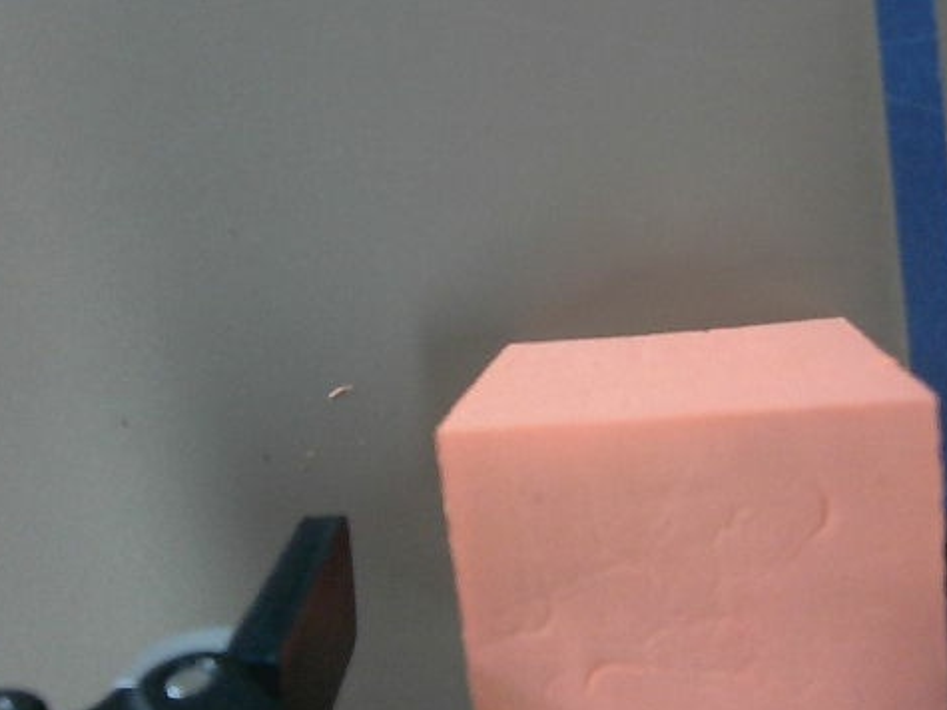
Operator: you're the gripper. is the orange block less than 2 centimeters from your fingertips?
Robot: no
